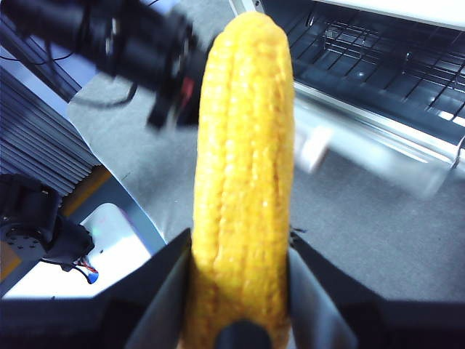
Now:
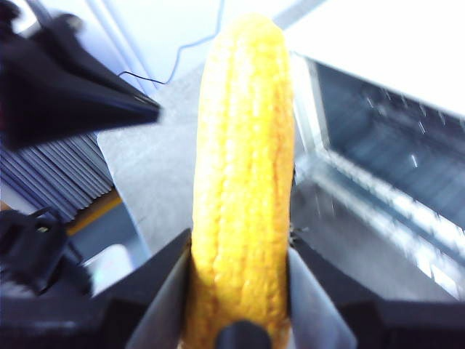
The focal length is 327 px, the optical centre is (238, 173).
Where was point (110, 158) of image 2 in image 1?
[82, 129]
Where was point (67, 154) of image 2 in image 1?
[38, 144]
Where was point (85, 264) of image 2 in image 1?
[81, 225]
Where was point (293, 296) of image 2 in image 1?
on the gripper
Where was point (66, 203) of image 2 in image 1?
hidden
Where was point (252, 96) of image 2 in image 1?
moved
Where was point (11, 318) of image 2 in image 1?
on the gripper
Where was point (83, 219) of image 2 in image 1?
[69, 206]
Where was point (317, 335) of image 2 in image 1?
on the gripper
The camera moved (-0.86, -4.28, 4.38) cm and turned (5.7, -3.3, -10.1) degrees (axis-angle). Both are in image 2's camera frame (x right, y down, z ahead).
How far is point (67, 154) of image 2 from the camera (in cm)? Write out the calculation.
In image 1: (38, 144)
Lens distortion: small
Corrected for the turn = (38, 144) rotated by (-5.7, 3.3, 10.1) degrees = (70, 145)
Parallax in y = 145 - 154 = -9 px, too small to triangulate
Depth ≈ 144.2 cm
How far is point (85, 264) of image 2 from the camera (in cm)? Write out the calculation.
In image 1: (81, 225)
Lens distortion: small
Corrected for the turn = (81, 225) rotated by (-5.7, 3.3, 10.1) degrees = (92, 230)
Parallax in y = 230 - 264 = -34 px
Pixels from centre = 230 - 173 = 57 px
Depth = (focal length × move down - pixels from centre × move ahead) / parallax = (327 × (-4.28) - 57 × 4.38) / (-34) = (-1399.56 - 249.66) / (-34) = -1649.22 / (-34) = 48.5 cm
